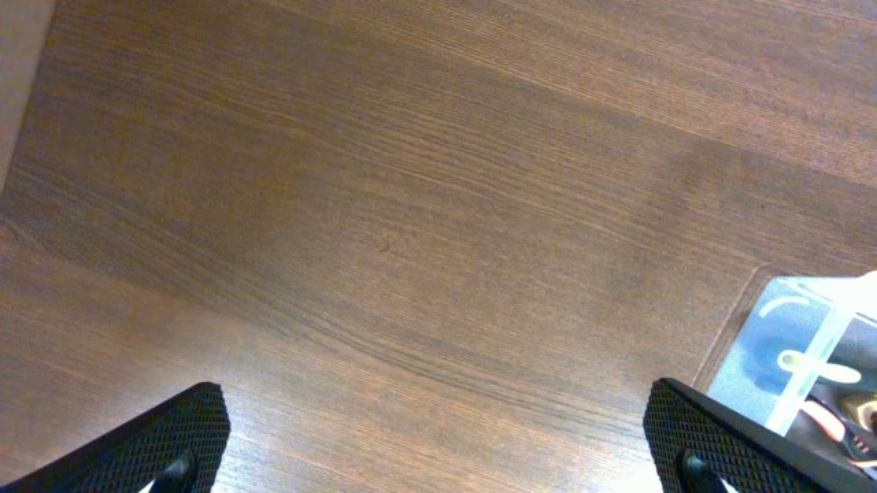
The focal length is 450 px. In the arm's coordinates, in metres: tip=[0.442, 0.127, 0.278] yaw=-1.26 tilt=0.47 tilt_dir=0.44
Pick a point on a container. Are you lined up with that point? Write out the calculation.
Container: pixel (768, 348)
Going straight down, the gripper lands at: (459, 292)
Error right in the image ≈ 0.257 m
Error up in the image ≈ -0.043 m
Image right, in the arm's axes = (cos(yaw), sin(yaw)) = (cos(-1.26), sin(-1.26)) = (0.306, -0.952)
Image up, in the arm's axes = (-sin(yaw), cos(yaw)) = (0.952, 0.306)
Move = error right × image right + error up × image up = 0.257 × (0.306, -0.952) + (-0.043) × (0.952, 0.306) = (0.038, -0.258) m
Goal = tip + move = (0.442, 0.127) + (0.038, -0.258) = (0.480, -0.131) m
Distance to move = √(0.038² + (-0.258)²) = 0.261 m
Lined up (within 0.02 m)? 0.261 ≥ 0.02, so no
